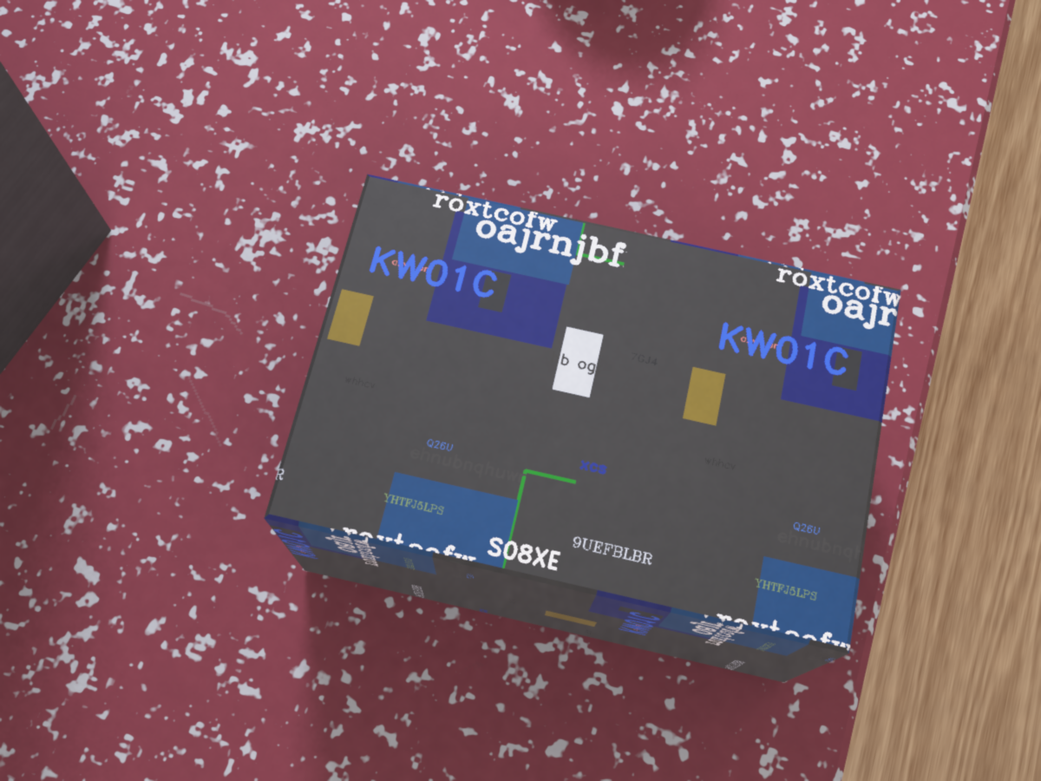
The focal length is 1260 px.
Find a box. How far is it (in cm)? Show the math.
Pixel: (591, 431)
Edge pixels: (309, 370), (871, 492)
Size in pixels = sqrt((871 - 309)^2 + (492 - 370)^2) = 575 px
Actual size: about 10.3 cm
Depth = focal length * actual size / size in pixels = 1260 * 10.3 / 575 = 22.6 cm
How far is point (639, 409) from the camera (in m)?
0.227
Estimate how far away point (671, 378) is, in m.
0.229
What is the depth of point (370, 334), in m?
0.230
